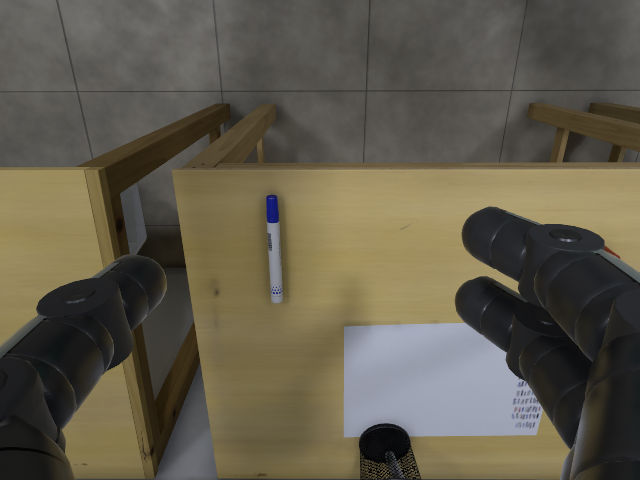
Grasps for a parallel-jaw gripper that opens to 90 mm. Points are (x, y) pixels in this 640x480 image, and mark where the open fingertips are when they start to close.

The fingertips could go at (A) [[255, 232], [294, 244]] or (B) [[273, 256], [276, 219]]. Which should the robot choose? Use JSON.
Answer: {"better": "A", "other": "too_narrow"}

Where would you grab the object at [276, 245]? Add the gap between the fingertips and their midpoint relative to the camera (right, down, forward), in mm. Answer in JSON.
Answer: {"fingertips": [[260, 249], [290, 248]], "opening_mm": 36, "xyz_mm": [-55, 11, 513]}

